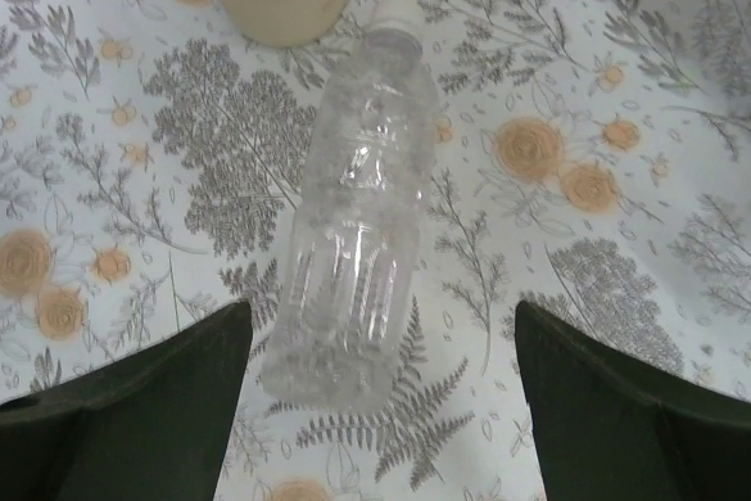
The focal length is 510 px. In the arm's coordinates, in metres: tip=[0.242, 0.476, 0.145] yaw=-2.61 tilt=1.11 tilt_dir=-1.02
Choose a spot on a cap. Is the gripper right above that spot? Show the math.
Cap: at (396, 13)
Spot straight below the gripper: (396, 337)
Offset right in the image ≈ 0.003 m
Offset up in the image ≈ 0.165 m
Image right, in the arm's axes = (cos(yaw), sin(yaw)) = (cos(-2.61), sin(-2.61)) = (-0.862, -0.507)
Image up, in the arm's axes = (-sin(yaw), cos(yaw)) = (0.507, -0.862)
Move = offset right * image right + offset up * image up = 0.003 * (-0.862, -0.507) + 0.165 * (0.507, -0.862) = (0.081, -0.144) m
New position = tip + move = (0.242, 0.476) + (0.081, -0.144) = (0.323, 0.332) m
Distance to move = sqrt(0.081^2 + (-0.144)^2) = 0.165 m
Lined up (within 0.02 m)? 0.165 >= 0.02, so no
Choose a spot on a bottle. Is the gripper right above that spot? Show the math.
Bottle: at (339, 328)
Spot straight below the gripper: (396, 337)
Offset right in the image ≈ -0.029 m
Offset up in the image ≈ 0.004 m
Image right, in the arm's axes = (cos(yaw), sin(yaw)) = (cos(-2.61), sin(-2.61)) = (-0.862, -0.507)
Image up, in the arm's axes = (-sin(yaw), cos(yaw)) = (0.507, -0.862)
Move = offset right * image right + offset up * image up = -0.029 * (-0.862, -0.507) + 0.004 * (0.507, -0.862) = (0.027, 0.011) m
New position = tip + move = (0.242, 0.476) + (0.027, 0.011) = (0.269, 0.487) m
Distance to move = sqrt(0.027^2 + 0.011^2) = 0.029 m
Lined up (within 0.02 m)? 0.029 >= 0.02, so no
